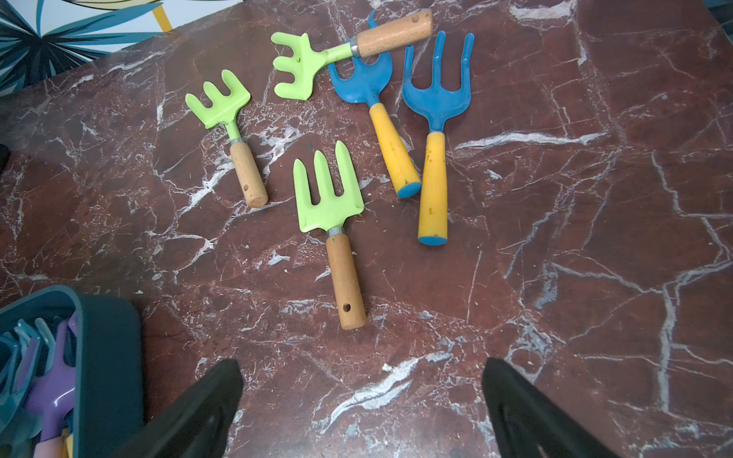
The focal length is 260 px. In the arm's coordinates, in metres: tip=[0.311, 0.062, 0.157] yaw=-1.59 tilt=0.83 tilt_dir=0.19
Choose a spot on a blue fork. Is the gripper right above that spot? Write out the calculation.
Blue fork: pixel (436, 102)
Spot straight below the gripper: (395, 344)
Error right in the image ≈ 0.052 m
Error up in the image ≈ 0.219 m
Image right, in the arm's axes = (cos(yaw), sin(yaw)) = (cos(-1.59), sin(-1.59)) = (-0.019, -1.000)
Image up, in the arm's axes = (-sin(yaw), cos(yaw)) = (1.000, -0.019)
Move = error right · image right + error up · image up = 0.052 · (-0.019, -1.000) + 0.219 · (1.000, -0.019) = (0.218, -0.056) m
Target = tip + move = (0.311, 0.062) + (0.218, -0.056) = (0.529, 0.006) m
Length of the move = √(0.218² + (-0.056)²) = 0.225 m
Lined up (within 0.02 m)? 0.225 ≥ 0.02, so no
